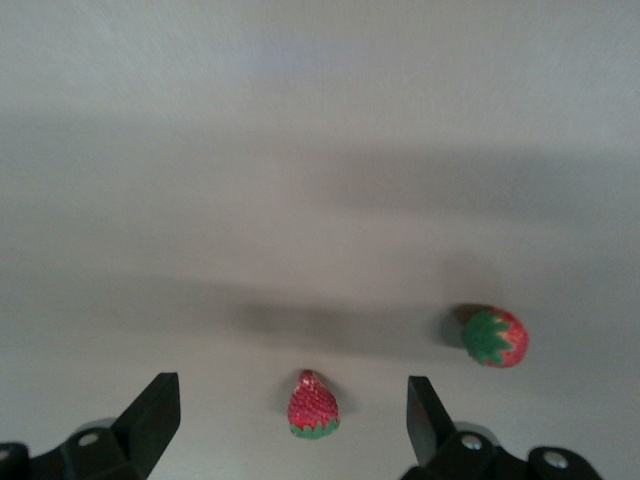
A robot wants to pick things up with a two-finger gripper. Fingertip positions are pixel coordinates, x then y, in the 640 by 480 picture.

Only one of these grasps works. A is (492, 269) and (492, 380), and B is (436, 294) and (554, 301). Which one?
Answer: A

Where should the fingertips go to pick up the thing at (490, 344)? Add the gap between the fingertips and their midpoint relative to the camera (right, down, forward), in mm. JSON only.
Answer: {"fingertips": [[432, 327], [547, 331]], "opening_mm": 63, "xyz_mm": [92, 49, 213]}

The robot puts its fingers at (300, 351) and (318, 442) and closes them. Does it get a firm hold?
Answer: Yes

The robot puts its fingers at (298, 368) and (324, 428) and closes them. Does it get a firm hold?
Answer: Yes

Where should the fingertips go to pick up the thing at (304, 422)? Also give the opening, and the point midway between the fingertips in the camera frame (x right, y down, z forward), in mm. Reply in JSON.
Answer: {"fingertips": [[273, 395], [356, 402]], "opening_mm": 51, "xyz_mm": [-5, 96, 235]}

